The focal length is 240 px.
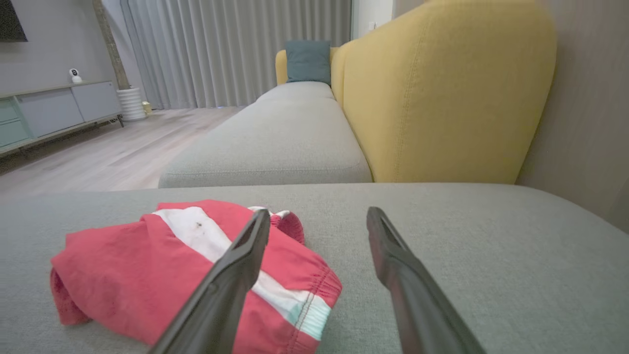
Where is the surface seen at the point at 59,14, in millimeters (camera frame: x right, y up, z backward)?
(-2465, 1764, -2139)

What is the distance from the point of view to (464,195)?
0.37 m

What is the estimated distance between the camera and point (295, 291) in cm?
15.9

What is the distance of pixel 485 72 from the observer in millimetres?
421

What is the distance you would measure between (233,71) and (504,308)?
3.83m

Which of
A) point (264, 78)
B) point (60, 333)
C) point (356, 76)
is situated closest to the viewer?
point (60, 333)

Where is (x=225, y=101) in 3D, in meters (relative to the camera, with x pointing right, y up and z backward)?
(-1.291, 1.391, -3.494)

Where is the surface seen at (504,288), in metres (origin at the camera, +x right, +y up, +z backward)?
(0.170, -0.082, -0.212)

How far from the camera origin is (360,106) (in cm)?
83.4

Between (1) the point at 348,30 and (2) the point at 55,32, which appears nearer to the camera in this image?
(2) the point at 55,32

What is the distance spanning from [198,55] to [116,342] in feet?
12.83

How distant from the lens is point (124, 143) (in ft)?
6.78

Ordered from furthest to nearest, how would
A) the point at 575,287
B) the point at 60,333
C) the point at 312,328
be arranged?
the point at 575,287
the point at 60,333
the point at 312,328

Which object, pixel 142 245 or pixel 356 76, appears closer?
pixel 142 245

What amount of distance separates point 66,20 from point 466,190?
369.2 cm

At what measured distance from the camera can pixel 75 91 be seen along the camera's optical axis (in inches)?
81.18

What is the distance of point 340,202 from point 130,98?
3459mm

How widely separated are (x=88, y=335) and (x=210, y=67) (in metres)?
3.84

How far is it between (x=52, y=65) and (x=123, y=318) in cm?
331.9

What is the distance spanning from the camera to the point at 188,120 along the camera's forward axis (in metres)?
2.77

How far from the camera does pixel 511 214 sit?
1.042ft

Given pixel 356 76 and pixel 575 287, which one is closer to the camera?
pixel 575 287

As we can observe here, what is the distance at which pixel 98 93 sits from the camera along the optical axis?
2.31 m
